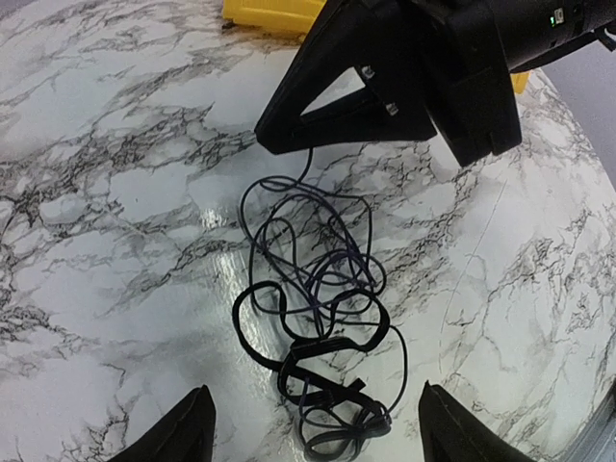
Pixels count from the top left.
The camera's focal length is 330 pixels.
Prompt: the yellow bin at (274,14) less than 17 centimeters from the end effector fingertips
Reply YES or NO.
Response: NO

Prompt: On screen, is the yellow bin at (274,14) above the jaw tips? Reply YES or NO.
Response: YES

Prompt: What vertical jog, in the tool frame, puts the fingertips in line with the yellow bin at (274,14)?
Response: up: 16.7 centimeters

